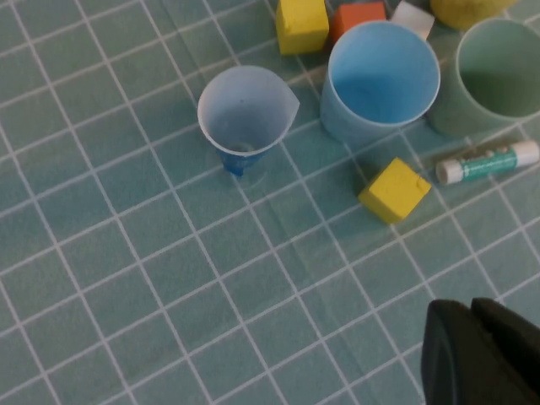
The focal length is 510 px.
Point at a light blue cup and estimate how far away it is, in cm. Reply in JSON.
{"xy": [384, 80], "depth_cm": 40.0}
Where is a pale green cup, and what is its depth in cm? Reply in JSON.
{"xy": [498, 76], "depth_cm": 41.0}
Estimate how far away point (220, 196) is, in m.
0.407
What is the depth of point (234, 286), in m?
0.396
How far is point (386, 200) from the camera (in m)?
0.383
